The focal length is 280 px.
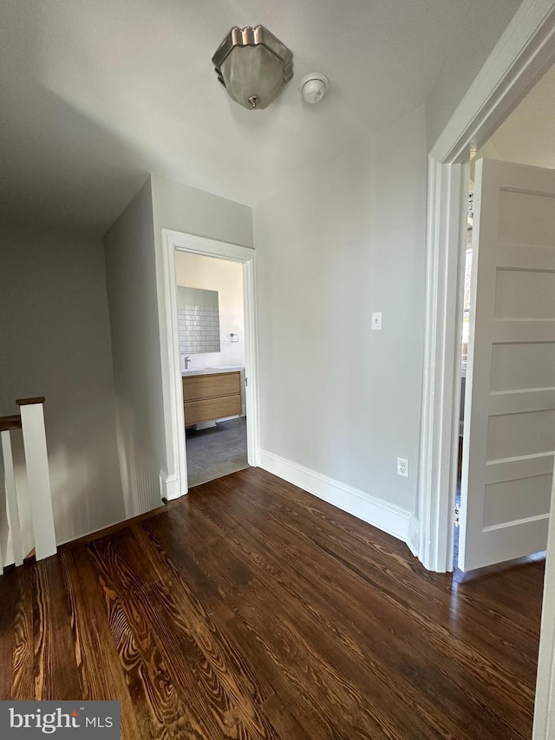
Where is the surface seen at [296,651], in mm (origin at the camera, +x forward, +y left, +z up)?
(1126, -75, -1133)

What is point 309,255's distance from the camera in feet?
7.07

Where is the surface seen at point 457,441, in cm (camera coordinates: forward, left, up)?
(148, -95, -37)

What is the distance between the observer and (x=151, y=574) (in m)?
1.54

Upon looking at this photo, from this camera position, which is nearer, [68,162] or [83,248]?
[68,162]

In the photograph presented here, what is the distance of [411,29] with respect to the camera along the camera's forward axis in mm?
1110

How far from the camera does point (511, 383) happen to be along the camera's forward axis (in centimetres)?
141

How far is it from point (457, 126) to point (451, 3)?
0.37m

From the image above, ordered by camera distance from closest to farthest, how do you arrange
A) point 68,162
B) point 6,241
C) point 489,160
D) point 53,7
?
point 53,7 → point 489,160 → point 68,162 → point 6,241

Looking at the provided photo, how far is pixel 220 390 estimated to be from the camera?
3.86 m

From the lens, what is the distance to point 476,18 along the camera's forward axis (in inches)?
39.8

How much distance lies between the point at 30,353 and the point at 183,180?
2604 mm

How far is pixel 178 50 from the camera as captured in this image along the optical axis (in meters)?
1.18

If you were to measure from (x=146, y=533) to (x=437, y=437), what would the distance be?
1.92 metres

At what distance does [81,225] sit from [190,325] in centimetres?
166

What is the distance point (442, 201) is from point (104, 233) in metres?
3.70

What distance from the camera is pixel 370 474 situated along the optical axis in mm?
1904

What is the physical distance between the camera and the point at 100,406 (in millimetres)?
3664

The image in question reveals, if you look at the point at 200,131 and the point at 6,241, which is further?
the point at 6,241

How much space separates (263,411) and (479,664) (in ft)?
6.77

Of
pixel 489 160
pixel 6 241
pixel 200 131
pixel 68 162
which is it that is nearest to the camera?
pixel 489 160

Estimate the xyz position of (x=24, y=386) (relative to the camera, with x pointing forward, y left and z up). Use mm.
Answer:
(3137, 2831, -185)

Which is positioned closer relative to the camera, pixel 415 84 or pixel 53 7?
pixel 53 7
